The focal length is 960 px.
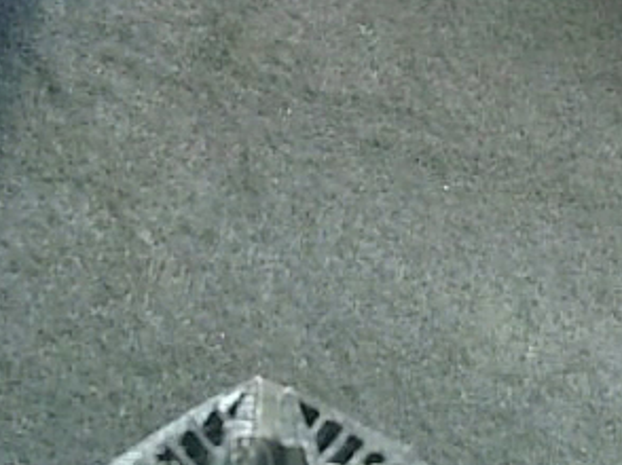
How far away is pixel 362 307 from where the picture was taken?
188 millimetres

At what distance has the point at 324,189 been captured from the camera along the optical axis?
7.83 inches

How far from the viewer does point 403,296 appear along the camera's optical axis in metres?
0.19

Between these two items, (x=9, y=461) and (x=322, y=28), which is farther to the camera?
(x=322, y=28)

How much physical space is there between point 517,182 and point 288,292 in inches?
2.18

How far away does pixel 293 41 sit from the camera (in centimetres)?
21.5

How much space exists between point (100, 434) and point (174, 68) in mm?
81

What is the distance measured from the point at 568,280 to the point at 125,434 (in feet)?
0.30

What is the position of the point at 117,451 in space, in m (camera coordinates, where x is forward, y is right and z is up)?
(0.171, -0.034, -0.039)

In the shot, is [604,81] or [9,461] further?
[604,81]

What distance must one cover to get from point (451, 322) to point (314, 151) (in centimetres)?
4.6

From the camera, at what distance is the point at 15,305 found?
0.18 meters

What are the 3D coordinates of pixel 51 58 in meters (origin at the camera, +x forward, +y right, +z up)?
(0.206, -0.055, 0.037)

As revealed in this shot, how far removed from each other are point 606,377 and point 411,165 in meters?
0.06

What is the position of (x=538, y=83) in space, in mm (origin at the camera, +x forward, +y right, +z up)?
(216, 51, 33)

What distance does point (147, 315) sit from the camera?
183 mm

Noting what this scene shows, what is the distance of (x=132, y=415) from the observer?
17.4 centimetres

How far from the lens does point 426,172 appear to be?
0.20m

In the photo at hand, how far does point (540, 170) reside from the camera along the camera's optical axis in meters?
0.21

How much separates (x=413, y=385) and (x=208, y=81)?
0.258 ft
